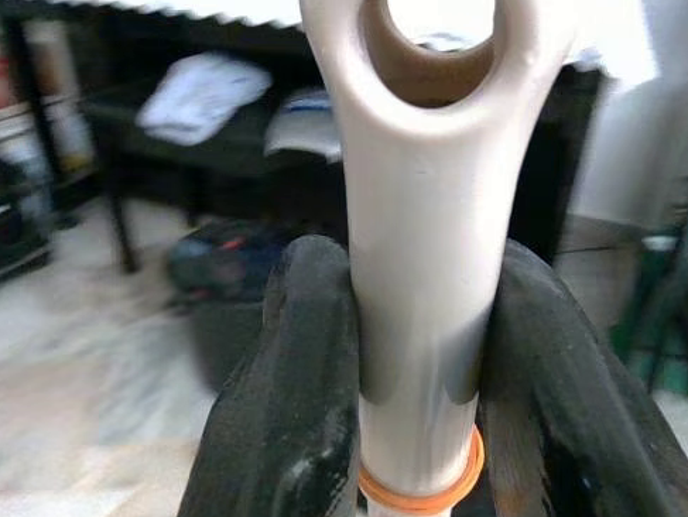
depth of the spot at pixel [103, 502]: 94.4 cm.
distance between the spot at pixel [103, 502] and the spot at pixel [663, 317]: 90.2 cm.
camera depth of the spot at pixel [663, 317]: 80.0 cm.
more remote of the spot at pixel [281, 283] and the spot at pixel [238, 19]: The spot at pixel [238, 19].
